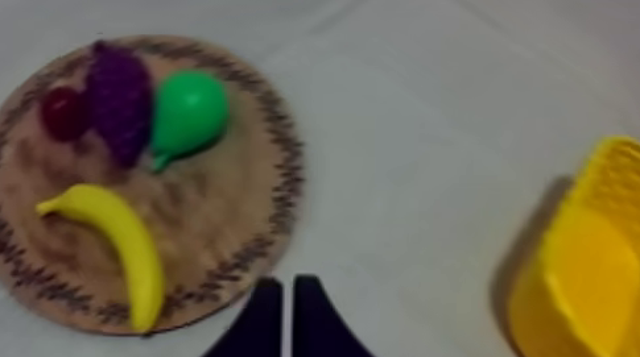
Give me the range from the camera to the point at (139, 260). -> 13.6 in.
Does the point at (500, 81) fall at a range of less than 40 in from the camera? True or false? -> True.
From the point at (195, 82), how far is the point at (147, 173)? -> 3.5 in.
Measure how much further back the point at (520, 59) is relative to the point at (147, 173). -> 6.2 in.
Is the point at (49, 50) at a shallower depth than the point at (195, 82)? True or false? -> False.
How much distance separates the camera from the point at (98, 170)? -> 16.4 in.
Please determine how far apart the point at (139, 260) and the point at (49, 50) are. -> 10.9 in.
